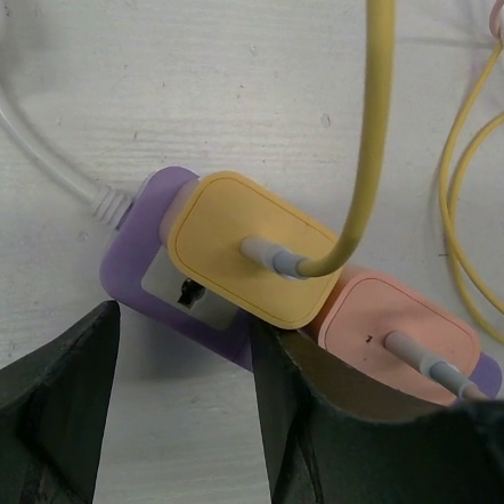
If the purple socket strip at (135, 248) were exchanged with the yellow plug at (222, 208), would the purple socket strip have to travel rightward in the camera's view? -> yes
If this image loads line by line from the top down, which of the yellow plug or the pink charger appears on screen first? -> the yellow plug
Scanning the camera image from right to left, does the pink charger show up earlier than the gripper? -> yes
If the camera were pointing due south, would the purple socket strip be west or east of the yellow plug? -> east
